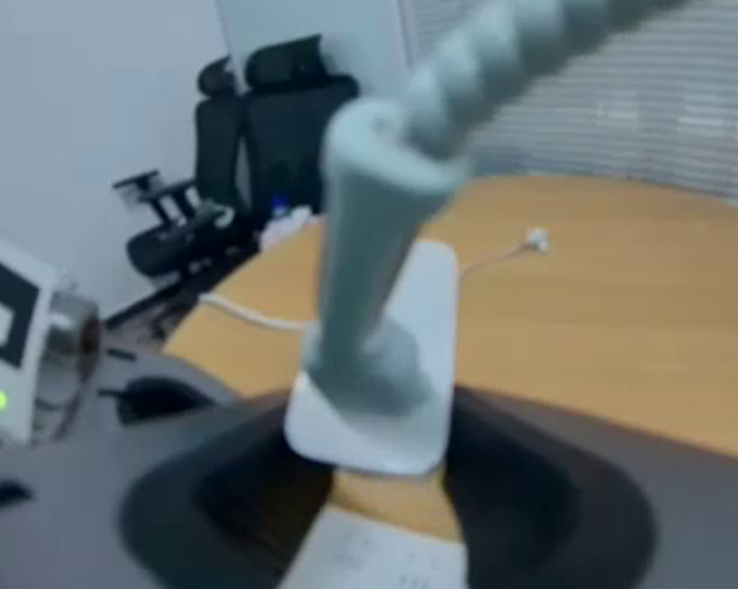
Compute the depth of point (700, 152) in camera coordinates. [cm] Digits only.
51

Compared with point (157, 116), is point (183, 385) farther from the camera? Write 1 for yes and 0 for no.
0

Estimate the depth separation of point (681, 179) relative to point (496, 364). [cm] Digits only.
22

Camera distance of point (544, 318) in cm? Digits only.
39

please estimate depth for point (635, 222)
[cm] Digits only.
51

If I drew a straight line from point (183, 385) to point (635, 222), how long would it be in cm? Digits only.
65

